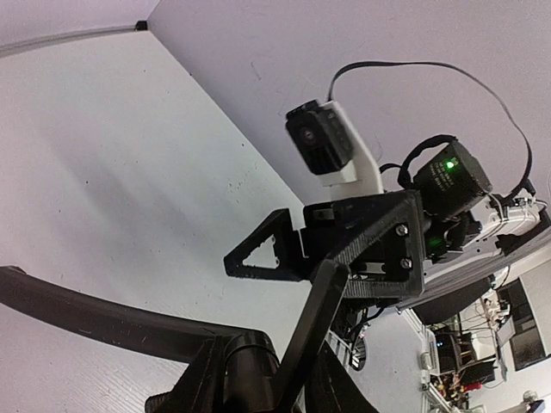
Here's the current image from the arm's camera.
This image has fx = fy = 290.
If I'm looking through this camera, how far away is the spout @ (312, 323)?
About 8.2 cm from the camera.
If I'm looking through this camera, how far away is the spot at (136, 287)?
About 31.4 cm from the camera.
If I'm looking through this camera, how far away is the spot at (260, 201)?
About 57.1 cm from the camera.
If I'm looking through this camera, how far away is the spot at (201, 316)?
About 35.8 cm from the camera.
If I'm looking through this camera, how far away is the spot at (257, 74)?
About 59.9 cm from the camera.
